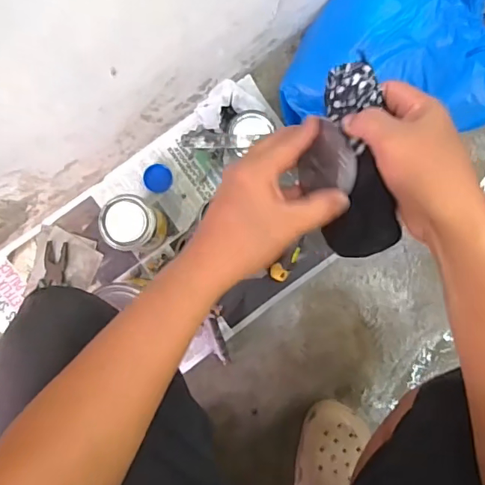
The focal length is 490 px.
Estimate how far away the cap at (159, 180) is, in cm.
75.6
